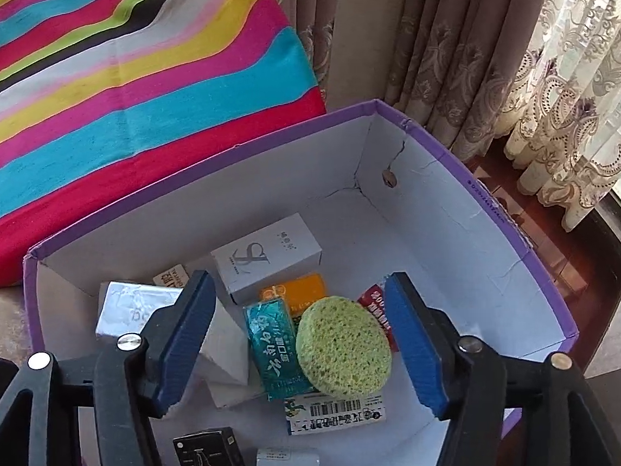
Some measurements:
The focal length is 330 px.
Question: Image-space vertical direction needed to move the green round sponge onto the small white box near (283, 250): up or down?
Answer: Up.

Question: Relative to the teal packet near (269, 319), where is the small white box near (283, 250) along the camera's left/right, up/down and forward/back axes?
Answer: Right 0.008m; up 0.040m; forward 0.050m.

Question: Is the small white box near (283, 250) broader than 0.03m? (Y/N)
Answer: Y.

